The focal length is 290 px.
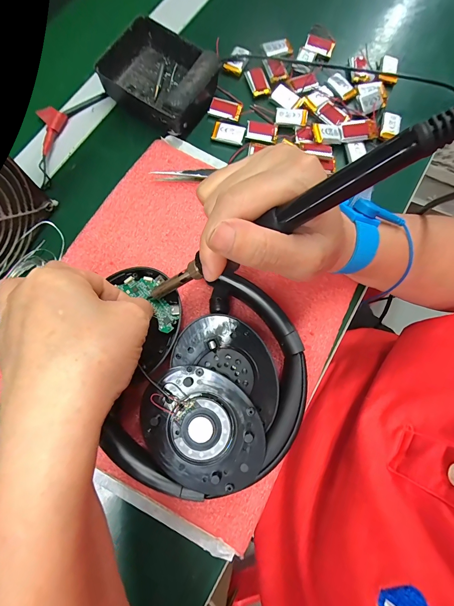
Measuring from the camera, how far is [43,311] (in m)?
0.136

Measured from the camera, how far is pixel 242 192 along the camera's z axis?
14.0cm

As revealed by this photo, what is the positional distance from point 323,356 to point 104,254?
0.201 metres

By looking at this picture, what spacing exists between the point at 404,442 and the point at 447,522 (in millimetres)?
53

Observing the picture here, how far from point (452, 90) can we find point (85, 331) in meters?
0.423

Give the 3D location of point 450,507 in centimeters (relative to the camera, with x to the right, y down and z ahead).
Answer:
(11.3, 10.4, 14.8)

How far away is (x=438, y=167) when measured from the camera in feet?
1.543

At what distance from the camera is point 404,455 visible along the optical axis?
190 mm

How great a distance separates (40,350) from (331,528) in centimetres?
21.2

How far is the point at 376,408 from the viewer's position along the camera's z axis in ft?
0.727

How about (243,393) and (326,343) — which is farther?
(326,343)

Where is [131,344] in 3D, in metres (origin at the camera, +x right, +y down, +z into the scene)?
(-0.048, 0.021, 0.147)

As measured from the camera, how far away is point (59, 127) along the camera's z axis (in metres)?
0.275

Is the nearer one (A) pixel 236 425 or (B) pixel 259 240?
(B) pixel 259 240

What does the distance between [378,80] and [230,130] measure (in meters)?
0.174

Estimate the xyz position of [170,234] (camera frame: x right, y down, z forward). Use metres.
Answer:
(-0.049, -0.060, 0.256)

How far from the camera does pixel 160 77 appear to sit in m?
0.292

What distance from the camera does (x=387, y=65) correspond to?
0.325 m

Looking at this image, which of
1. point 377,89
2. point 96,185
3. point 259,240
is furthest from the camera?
point 377,89

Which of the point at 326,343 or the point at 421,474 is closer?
the point at 421,474

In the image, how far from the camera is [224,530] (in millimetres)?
206

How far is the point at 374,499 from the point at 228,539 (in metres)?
0.103

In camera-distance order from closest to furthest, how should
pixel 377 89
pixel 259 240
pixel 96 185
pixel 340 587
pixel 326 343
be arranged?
pixel 259 240 → pixel 340 587 → pixel 326 343 → pixel 96 185 → pixel 377 89
